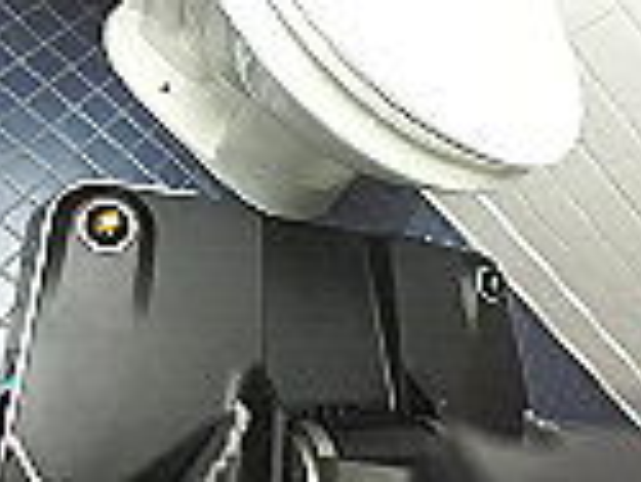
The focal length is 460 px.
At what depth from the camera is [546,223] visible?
995mm

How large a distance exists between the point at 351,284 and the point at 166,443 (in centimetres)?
31.2

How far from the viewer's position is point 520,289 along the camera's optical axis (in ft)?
3.830

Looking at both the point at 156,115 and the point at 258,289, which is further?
the point at 156,115

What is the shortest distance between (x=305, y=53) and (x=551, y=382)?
1060mm

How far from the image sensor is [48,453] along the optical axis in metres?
0.352

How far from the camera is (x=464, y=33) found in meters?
0.505

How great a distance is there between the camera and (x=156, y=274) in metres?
0.457

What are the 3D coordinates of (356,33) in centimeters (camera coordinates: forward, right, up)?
(41.7, 3.1, 18.5)

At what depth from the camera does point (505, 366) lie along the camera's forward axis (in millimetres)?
657

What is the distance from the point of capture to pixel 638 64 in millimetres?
683

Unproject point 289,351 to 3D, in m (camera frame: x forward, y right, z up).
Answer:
(0.531, -0.036, -0.129)

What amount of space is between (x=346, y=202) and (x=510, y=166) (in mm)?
505

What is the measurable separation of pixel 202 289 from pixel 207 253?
42mm

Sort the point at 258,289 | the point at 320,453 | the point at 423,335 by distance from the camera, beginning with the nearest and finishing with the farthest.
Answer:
the point at 320,453, the point at 258,289, the point at 423,335

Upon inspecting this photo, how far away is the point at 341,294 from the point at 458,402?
203mm

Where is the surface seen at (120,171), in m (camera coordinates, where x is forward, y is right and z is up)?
(0.745, -0.331, 0.114)

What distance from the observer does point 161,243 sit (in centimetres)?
47.2

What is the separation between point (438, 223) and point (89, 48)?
2.654 feet

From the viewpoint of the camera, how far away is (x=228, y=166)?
81.2 centimetres

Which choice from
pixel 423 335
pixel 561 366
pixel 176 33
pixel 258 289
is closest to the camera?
pixel 258 289

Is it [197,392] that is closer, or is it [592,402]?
[197,392]
